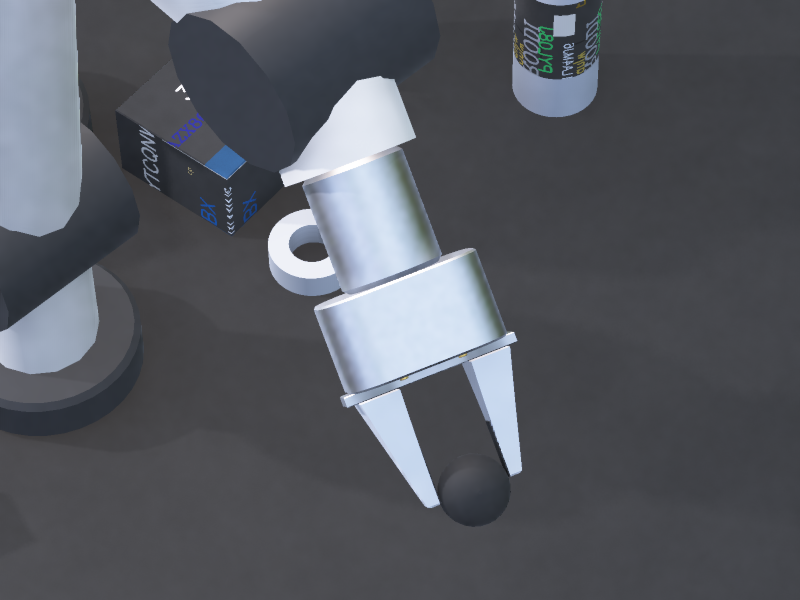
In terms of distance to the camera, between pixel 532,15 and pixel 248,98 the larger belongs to pixel 532,15.
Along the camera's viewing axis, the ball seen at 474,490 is 5.7 feet out.
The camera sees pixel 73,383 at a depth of 6.8 feet.
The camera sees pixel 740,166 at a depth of 7.3 feet.
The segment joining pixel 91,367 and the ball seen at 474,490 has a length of 1.4 feet.
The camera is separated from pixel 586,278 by 7.1 feet.
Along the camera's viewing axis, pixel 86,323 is 6.8 feet out.
